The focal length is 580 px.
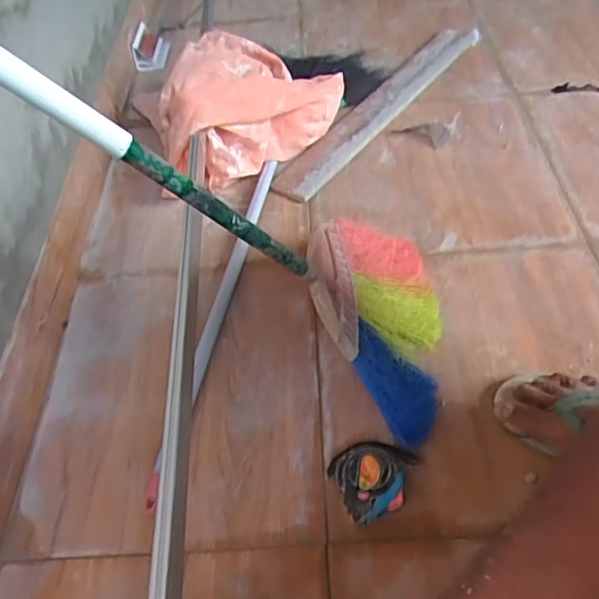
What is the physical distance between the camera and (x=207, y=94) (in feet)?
2.98

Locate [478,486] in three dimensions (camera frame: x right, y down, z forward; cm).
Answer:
(18.9, 19.7, 61.4)

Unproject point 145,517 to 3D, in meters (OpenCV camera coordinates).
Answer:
(-0.163, 0.231, 0.616)

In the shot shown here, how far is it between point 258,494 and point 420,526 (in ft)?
0.57

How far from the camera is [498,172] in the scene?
95.6 cm

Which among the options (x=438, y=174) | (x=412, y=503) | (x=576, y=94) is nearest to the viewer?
(x=412, y=503)

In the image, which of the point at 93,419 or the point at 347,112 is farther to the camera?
the point at 347,112

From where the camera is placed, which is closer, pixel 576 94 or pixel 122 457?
pixel 122 457

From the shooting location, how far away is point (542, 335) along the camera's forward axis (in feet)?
2.41

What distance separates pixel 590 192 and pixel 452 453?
500 mm

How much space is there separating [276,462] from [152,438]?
15.0 centimetres

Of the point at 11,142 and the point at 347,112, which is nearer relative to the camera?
the point at 11,142

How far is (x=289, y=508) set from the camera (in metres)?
0.61

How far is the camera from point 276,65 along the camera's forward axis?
3.320ft

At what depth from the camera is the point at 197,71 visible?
968 millimetres

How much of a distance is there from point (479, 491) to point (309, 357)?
253mm

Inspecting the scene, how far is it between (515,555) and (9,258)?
0.62 meters

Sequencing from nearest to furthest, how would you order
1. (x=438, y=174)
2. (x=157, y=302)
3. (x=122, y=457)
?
(x=122, y=457) → (x=157, y=302) → (x=438, y=174)

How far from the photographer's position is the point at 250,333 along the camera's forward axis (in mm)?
766

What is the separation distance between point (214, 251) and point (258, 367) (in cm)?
20.4

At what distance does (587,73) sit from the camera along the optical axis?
1158 mm

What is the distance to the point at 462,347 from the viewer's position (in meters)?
0.72

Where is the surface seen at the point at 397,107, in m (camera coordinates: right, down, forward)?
(0.179, -0.350, 1.064)
